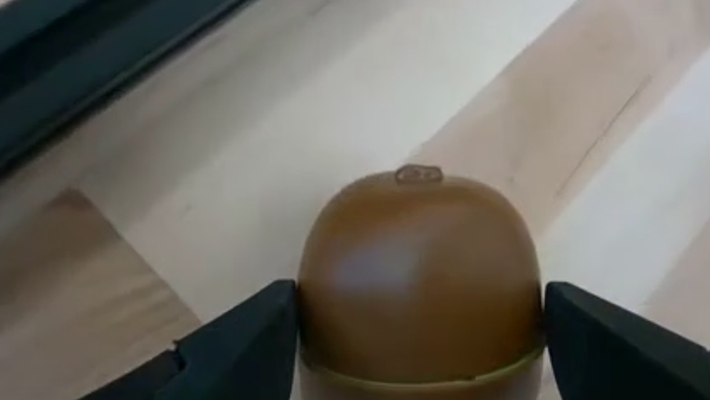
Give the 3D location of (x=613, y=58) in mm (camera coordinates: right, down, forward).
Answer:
(80, -44, 166)

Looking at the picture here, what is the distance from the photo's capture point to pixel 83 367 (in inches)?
4.43

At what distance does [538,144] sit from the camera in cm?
15.5

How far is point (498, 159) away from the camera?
150mm

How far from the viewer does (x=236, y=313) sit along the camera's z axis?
0.089 m

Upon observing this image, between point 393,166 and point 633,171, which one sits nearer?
point 393,166

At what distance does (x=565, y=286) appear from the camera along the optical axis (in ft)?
0.335

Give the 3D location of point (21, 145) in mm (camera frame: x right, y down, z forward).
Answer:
(-62, -10, 102)

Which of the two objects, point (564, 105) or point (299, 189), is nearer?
point (299, 189)

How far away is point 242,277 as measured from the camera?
0.125 m

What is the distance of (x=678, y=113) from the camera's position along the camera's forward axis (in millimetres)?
176

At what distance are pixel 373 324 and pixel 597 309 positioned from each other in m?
0.037

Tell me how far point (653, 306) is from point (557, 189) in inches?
2.08

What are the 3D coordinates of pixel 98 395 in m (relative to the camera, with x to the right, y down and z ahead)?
(-0.030, 0.023, 0.063)

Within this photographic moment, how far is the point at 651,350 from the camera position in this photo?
0.237ft

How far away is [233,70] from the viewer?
125 millimetres

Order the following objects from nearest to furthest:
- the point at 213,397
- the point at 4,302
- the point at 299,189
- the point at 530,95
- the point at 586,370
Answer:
the point at 213,397 < the point at 586,370 < the point at 4,302 < the point at 299,189 < the point at 530,95

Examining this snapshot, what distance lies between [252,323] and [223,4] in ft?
0.223

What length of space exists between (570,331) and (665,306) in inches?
4.04

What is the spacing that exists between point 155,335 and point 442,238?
66mm

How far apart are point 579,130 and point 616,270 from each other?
0.146 ft

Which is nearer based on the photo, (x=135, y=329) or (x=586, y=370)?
(x=586, y=370)

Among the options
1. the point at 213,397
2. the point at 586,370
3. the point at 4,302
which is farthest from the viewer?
the point at 4,302
